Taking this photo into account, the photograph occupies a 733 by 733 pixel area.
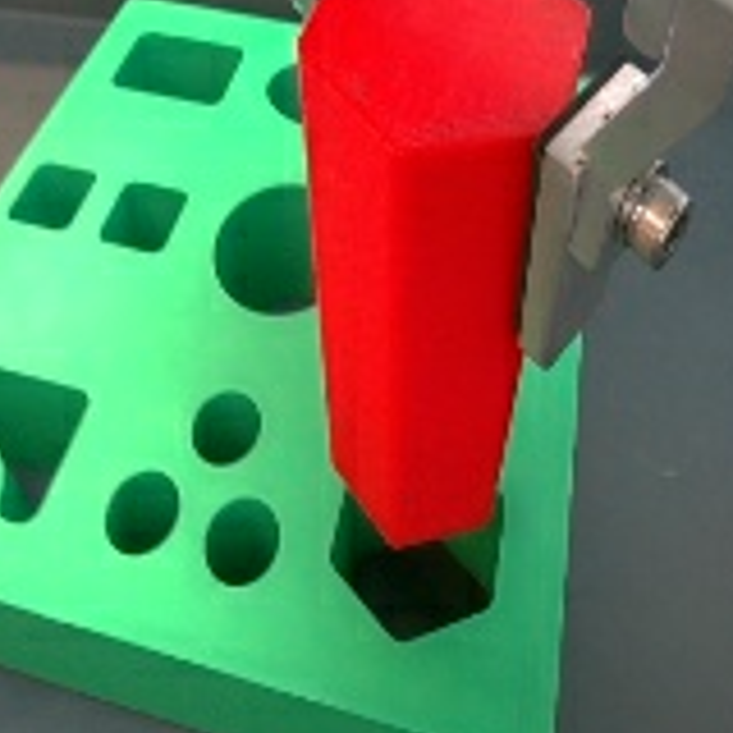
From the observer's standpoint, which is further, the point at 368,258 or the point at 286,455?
the point at 286,455

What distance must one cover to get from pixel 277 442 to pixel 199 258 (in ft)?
0.232

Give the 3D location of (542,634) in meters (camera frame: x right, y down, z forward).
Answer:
(0.049, 0.056, 0.196)

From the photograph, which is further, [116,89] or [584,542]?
[116,89]

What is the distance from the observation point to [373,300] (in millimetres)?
136

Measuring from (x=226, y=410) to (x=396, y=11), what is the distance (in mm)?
140

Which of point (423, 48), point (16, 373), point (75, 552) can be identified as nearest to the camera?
point (423, 48)

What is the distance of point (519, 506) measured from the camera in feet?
0.705

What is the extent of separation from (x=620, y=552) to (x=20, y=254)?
23.8 centimetres

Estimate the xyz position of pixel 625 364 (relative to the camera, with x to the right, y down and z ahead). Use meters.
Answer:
(0.112, -0.001, 0.302)

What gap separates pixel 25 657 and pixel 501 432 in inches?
6.48

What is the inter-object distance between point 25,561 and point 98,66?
18.6 centimetres

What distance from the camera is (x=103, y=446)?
0.231 meters

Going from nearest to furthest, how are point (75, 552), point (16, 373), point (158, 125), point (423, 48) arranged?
1. point (423, 48)
2. point (75, 552)
3. point (16, 373)
4. point (158, 125)

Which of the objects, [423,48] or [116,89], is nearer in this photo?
[423,48]

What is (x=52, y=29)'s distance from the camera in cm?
43.2

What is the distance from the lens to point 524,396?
0.769 feet

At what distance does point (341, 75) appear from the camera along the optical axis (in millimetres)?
118

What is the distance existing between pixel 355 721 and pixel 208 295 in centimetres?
12.5

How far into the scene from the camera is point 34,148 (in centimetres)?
30.1

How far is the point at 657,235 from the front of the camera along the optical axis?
0.342ft

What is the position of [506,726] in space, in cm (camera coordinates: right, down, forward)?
(3.7, 7.0, 18.5)

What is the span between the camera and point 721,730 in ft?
0.750
